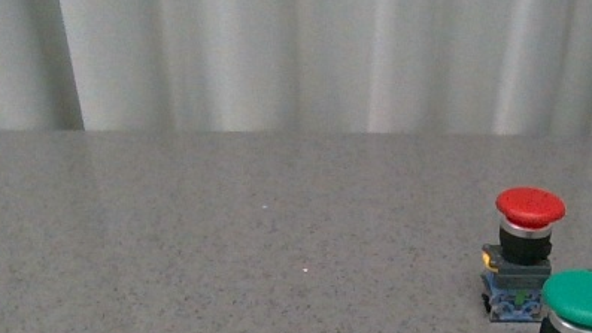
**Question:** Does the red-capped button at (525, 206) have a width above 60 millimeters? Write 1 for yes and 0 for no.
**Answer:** 0

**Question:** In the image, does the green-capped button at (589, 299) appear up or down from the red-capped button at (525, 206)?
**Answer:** down

